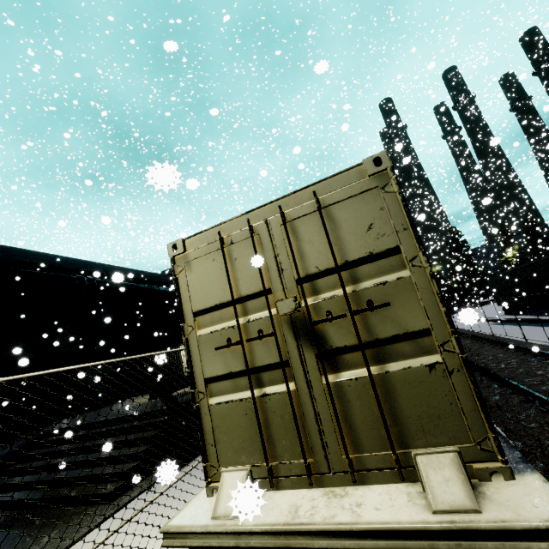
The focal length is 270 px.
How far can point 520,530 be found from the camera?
59.3 inches

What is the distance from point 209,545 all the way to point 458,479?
75.2 inches

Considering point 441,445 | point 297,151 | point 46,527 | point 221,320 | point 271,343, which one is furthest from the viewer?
point 46,527

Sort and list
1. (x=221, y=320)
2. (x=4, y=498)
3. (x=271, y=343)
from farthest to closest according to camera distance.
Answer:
1. (x=4, y=498)
2. (x=221, y=320)
3. (x=271, y=343)

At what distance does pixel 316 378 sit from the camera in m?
2.46

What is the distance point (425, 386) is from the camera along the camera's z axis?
2160 millimetres

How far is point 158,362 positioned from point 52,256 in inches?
656

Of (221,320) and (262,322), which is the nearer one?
(262,322)

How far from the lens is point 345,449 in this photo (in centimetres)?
225

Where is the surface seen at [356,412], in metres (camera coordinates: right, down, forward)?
(0.69, 1.16, 2.32)

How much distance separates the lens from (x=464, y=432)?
2031mm

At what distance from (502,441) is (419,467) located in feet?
3.31

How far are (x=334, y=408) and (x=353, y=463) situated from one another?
1.48ft

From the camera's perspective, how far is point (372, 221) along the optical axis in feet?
8.11

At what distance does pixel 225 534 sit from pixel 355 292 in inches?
85.9

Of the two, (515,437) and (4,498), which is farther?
(4,498)

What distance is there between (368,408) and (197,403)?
172 cm

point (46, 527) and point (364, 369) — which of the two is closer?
point (364, 369)

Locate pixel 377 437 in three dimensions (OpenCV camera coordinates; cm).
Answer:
(84, 132, 224)

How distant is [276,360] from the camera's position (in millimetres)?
2633

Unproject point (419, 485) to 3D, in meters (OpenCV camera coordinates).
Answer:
(1.08, 1.57, 2.04)

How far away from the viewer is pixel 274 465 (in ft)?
8.20

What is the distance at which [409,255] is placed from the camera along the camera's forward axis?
2314mm
